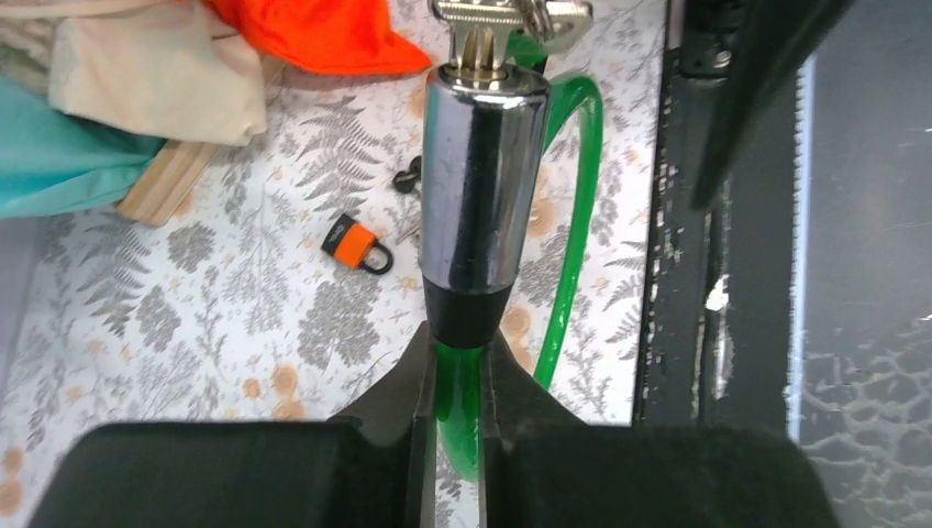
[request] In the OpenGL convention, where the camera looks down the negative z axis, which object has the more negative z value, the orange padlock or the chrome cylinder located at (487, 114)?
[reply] the orange padlock
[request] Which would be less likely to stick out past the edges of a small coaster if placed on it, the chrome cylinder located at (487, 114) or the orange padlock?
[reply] the chrome cylinder
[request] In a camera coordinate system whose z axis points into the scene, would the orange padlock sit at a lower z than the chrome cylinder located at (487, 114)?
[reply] no
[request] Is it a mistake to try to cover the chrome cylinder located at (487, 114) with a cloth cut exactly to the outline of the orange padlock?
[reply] no
